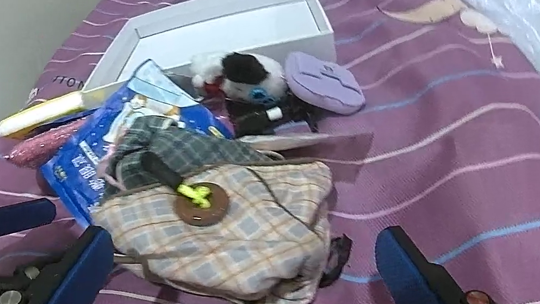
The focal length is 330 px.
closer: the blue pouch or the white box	The blue pouch
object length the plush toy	8.1 centimeters
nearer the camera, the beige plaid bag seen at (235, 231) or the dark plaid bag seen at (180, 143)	The beige plaid bag
